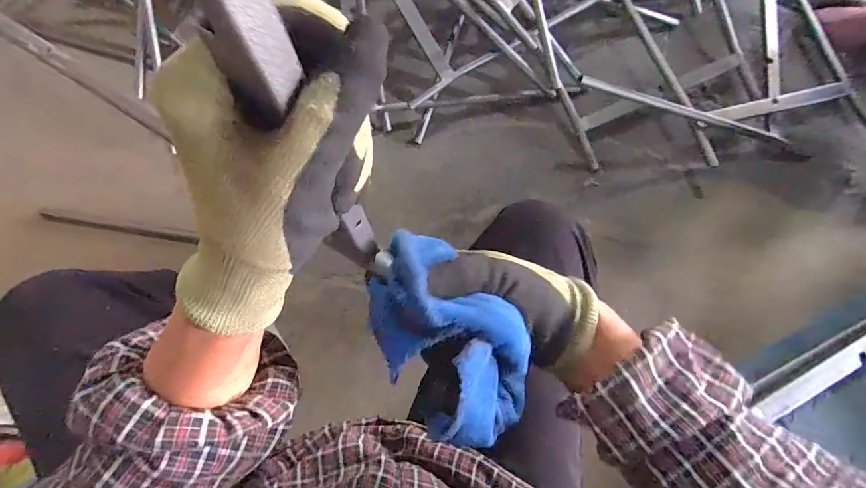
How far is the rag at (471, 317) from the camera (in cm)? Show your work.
Edges: (443, 240), (443, 442)
True size ~ 12.6 cm
Apparent size = 442 - 240 = 202 px
Focal length ~ 440 px
Distance = focal length * true size / apparent size = 440 * 12.6 / 202 = 27.4 cm
